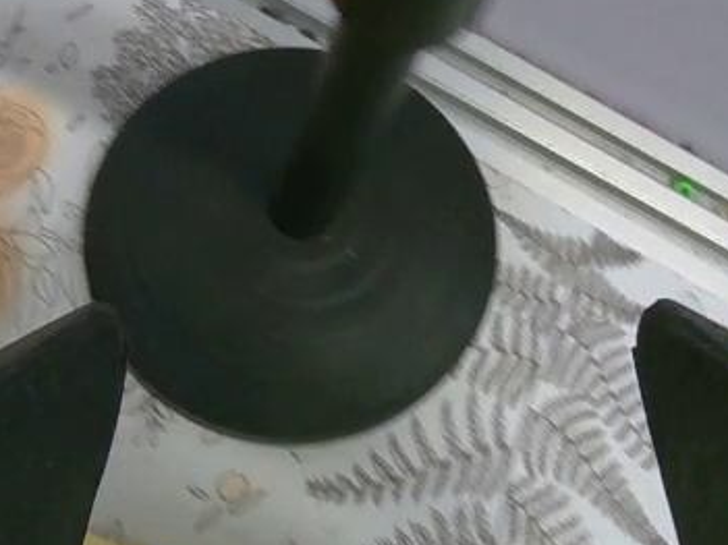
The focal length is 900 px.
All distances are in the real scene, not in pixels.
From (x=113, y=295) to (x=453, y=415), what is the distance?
0.311 ft

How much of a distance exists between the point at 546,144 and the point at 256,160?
0.096 meters

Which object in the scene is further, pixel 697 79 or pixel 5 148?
pixel 697 79

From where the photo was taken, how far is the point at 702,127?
0.299 m

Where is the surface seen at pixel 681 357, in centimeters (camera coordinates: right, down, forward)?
(4.6, 1.2, 13.0)

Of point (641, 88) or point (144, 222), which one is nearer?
point (144, 222)

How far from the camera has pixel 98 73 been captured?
0.261 meters

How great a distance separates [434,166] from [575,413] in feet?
0.259

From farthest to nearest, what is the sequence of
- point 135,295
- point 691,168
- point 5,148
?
point 691,168, point 5,148, point 135,295

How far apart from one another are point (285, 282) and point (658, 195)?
12.7cm

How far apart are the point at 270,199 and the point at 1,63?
0.306ft

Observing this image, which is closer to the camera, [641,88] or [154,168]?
[154,168]

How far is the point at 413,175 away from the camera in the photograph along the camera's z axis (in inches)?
9.65

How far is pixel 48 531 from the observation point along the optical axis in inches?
4.73

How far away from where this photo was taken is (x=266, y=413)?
225 mm

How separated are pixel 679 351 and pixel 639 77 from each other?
19.2 centimetres

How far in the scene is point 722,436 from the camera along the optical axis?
113 mm

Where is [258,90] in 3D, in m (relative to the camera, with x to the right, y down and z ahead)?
(-0.029, -0.050, 0.245)

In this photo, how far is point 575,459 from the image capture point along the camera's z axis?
247 millimetres

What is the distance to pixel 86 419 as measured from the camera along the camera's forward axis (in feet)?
0.439

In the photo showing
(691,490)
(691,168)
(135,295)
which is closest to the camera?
(691,490)

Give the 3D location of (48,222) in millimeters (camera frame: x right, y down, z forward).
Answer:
(-85, -14, 244)

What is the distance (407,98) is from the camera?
0.832 feet
